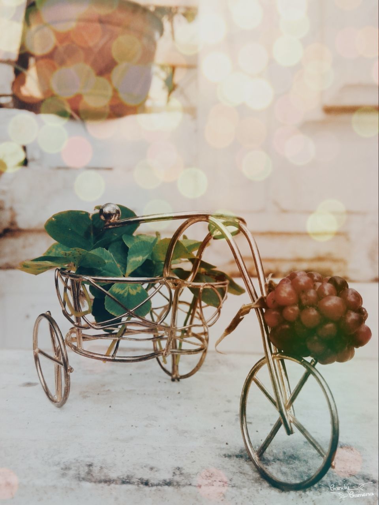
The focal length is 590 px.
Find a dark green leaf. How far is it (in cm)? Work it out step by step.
Pixel: (71, 229)
Opposite edges: (47, 221), (93, 236)
Size in the image = √((93 - 47)² + (236 - 221)²) = 48 px
Physical size ≈ 1.0 cm
Distance from the camera = focal length · physical size / size in the image = 590 · 1.0 / 48 = 12.3 cm
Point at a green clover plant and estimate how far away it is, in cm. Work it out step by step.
Pixel: (119, 261)
Opposite edges: (21, 262), (243, 290)
Size in the image = √((243 - 21)² + (290 - 262)²) = 224 px
Physical size ≈ 4.8 cm
Distance from the camera = focal length · physical size / size in the image = 590 · 4.8 / 224 = 12.6 cm
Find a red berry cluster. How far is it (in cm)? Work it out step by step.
Pixel: (317, 317)
Opposite edges: (266, 298), (370, 337)
Size in the image = √((370 - 266)² + (337 - 298)²) = 111 px
Physical size ≈ 1.9 cm
Distance from the camera = focal length · physical size / size in the image = 590 · 1.9 / 111 = 10.1 cm
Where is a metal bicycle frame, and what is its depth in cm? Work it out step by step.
Pixel: (247, 281)
Opposite edges: (185, 212), (291, 432)
Size in the image = √((291 - 185)² + (432 - 212)²) = 244 px
Physical size ≈ 4.7 cm
Distance from the camera = focal length · physical size / size in the image = 590 · 4.7 / 244 = 11.4 cm
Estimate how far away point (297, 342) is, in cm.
10.2
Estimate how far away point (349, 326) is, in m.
0.099
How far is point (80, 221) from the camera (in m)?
0.127
